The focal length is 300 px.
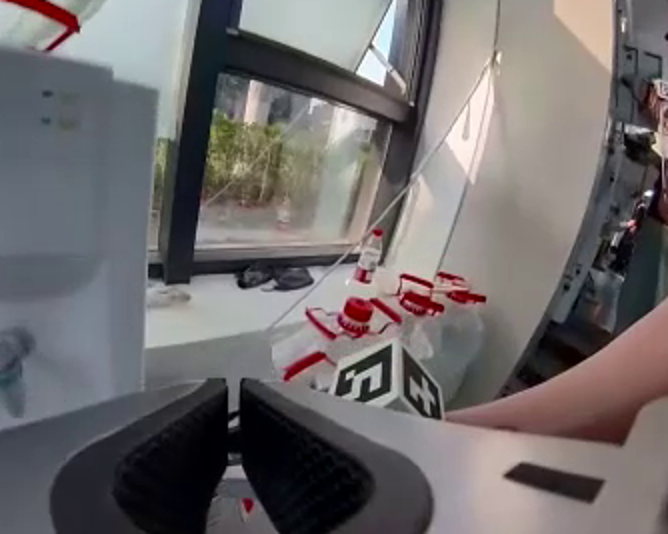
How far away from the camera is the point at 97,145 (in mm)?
108

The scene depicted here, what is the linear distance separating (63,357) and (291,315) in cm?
68.3

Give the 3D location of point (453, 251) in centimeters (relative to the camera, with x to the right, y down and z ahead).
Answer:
(46.7, -5.6, 122.7)

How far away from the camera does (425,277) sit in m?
1.317

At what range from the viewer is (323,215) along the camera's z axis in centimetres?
127.2

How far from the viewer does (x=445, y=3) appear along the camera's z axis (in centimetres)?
104.9

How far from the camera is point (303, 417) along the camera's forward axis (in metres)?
0.089

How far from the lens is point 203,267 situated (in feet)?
2.815

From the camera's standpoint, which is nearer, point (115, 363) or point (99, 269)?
point (99, 269)

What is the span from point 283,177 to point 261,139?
17.2 cm

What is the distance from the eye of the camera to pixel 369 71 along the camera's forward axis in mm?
1086

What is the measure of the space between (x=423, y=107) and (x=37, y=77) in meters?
1.375

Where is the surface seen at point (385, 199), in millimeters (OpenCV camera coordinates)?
(236, -300, 1389)

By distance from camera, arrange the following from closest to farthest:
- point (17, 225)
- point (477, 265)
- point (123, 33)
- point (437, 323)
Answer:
point (17, 225)
point (123, 33)
point (437, 323)
point (477, 265)

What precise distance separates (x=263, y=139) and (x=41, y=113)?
903 millimetres

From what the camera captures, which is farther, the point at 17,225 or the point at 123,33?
the point at 123,33

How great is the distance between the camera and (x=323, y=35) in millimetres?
845

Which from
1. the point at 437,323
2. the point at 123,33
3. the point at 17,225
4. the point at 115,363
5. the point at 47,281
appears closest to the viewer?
the point at 17,225

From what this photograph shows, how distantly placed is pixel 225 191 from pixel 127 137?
83.3cm

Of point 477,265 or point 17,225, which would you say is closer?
point 17,225

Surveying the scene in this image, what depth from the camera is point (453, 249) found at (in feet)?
4.024

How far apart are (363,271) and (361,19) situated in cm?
91.7

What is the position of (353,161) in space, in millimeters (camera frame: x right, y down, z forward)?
(93, -438, 1254)
